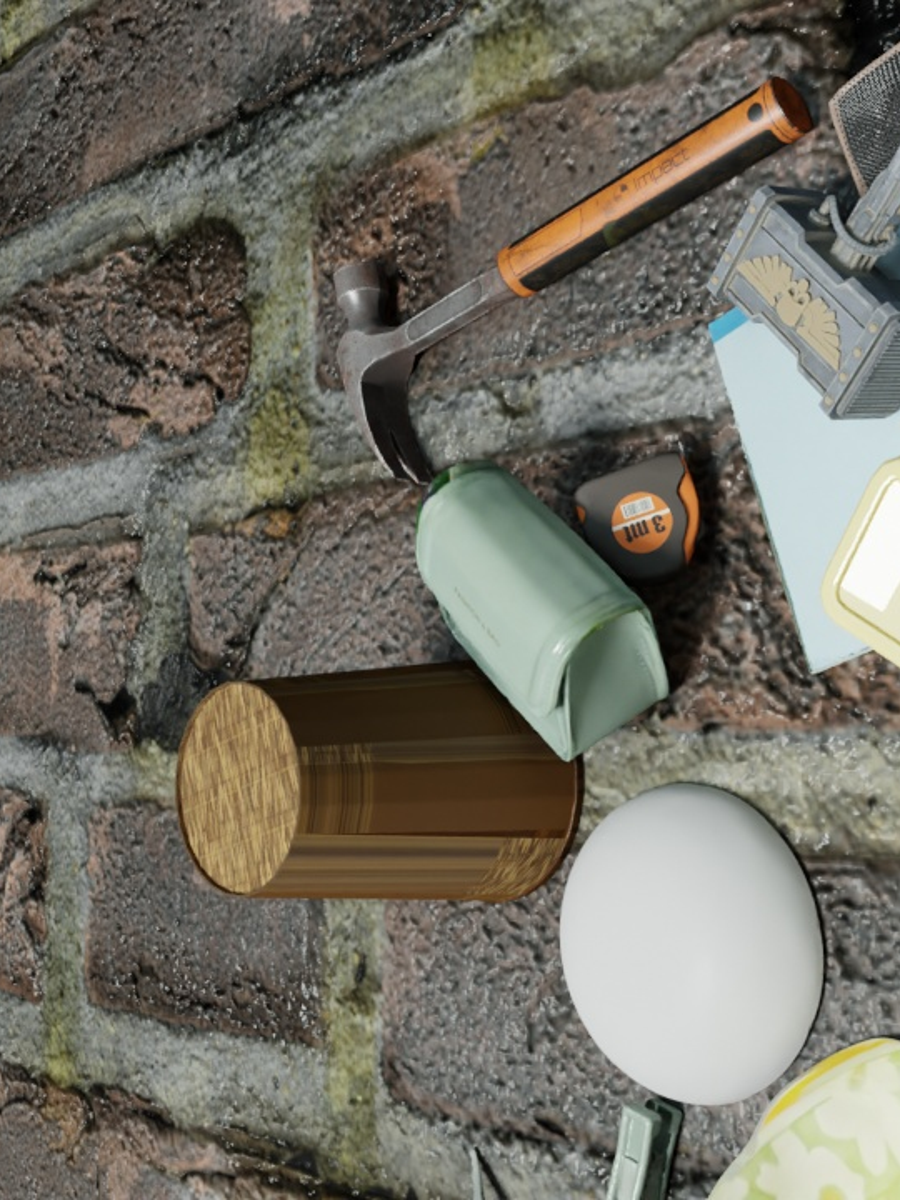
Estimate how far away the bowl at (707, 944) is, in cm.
71.2
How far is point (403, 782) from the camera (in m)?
0.699
